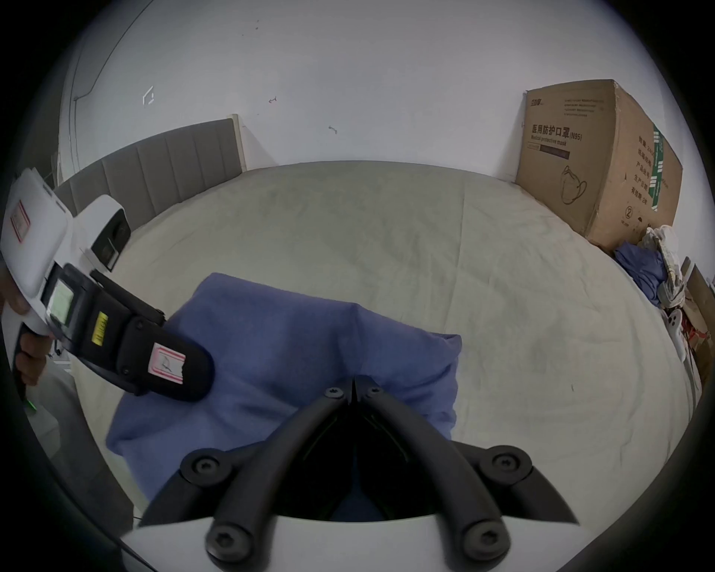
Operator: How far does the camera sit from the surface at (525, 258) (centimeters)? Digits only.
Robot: 25.4
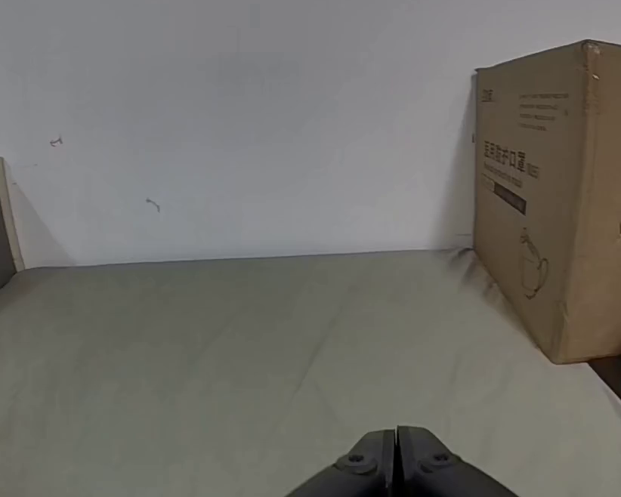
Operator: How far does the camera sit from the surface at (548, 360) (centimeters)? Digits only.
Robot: 60.1
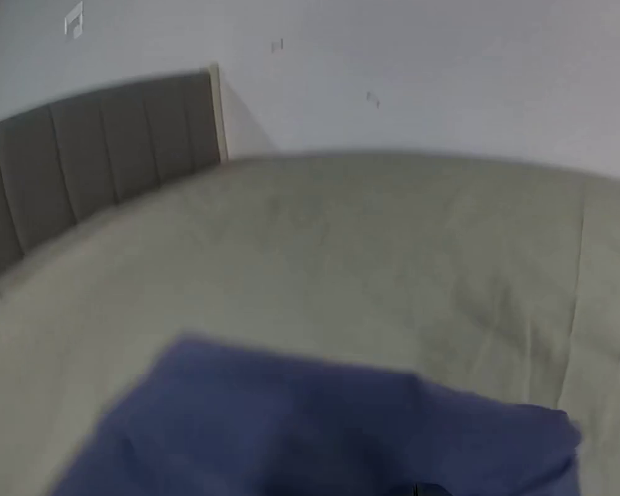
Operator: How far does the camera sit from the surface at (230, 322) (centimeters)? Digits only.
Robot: 26.9
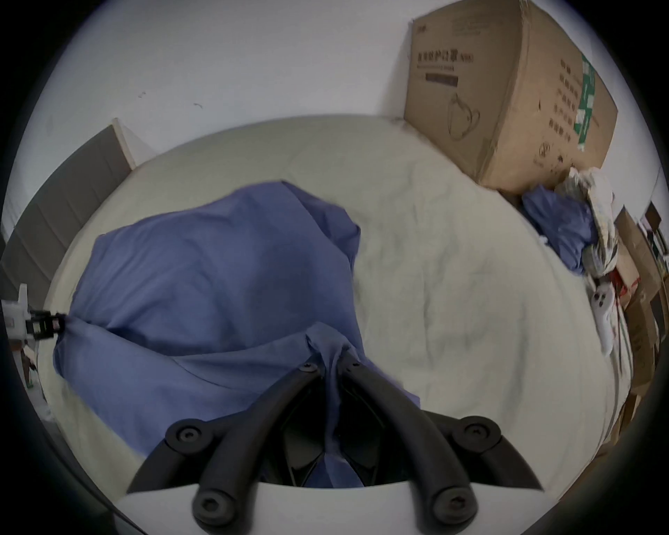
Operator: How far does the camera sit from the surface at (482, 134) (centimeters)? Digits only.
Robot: 26.8
